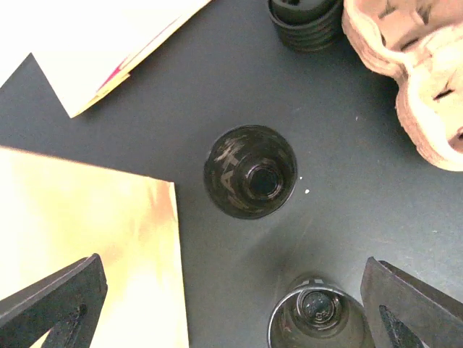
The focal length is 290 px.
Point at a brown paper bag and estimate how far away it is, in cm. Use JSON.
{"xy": [79, 240], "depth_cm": 20.7}
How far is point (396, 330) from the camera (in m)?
0.080
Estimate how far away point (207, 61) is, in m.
0.391
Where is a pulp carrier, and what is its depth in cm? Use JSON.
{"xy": [412, 80], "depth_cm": 25.2}
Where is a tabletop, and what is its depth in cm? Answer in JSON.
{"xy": [362, 167], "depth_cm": 32.2}
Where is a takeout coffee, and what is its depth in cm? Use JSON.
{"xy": [249, 180], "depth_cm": 35.2}
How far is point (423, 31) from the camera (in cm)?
29.2
